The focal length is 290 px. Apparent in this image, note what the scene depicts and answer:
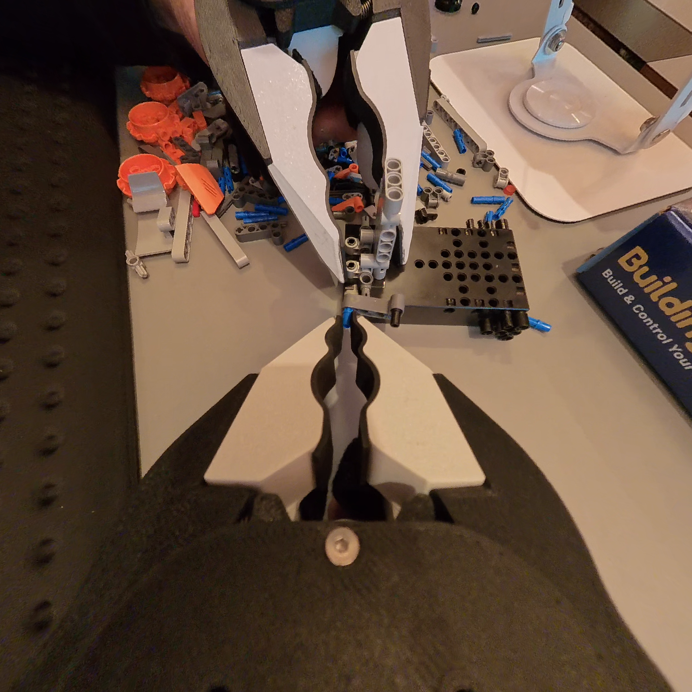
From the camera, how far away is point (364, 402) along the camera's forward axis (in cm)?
16.4

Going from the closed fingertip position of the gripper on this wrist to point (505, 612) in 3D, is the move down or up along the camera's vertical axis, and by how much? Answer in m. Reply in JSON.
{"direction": "down", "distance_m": 0.054}

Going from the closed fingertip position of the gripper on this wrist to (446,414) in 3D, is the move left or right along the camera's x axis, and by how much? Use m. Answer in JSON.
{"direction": "right", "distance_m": 0.027}

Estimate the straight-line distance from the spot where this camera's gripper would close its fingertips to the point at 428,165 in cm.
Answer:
16.6

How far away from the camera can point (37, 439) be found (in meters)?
0.133

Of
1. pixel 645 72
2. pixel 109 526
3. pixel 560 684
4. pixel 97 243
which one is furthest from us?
pixel 645 72

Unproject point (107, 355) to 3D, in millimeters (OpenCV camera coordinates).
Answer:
(-129, 5, 157)

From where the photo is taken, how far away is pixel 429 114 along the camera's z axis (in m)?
0.254

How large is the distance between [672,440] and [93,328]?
1.065 feet

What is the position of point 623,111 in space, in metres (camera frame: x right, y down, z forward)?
(0.250, -0.211, 0.262)

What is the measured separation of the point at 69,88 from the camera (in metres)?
0.229

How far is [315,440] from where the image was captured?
0.072 m

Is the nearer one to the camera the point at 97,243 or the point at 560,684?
the point at 560,684

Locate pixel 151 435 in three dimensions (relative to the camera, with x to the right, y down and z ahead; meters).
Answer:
(-0.103, 0.048, 0.154)

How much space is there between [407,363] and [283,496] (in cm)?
5.6

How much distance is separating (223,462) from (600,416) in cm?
19.8

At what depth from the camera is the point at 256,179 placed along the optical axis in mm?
217

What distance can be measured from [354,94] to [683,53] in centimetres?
44.7

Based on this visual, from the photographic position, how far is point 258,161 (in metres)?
0.203

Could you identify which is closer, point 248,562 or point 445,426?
point 248,562

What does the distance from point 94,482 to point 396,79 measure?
22.6cm

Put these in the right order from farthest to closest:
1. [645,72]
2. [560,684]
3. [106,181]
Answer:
[645,72] → [106,181] → [560,684]

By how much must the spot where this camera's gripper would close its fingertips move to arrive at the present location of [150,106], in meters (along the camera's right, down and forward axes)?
(-0.159, -0.180, 0.083)

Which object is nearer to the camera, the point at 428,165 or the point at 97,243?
the point at 97,243

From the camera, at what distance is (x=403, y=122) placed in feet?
0.446

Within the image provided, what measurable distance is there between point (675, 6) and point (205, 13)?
58.3 cm

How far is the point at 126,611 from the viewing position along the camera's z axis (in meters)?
0.042
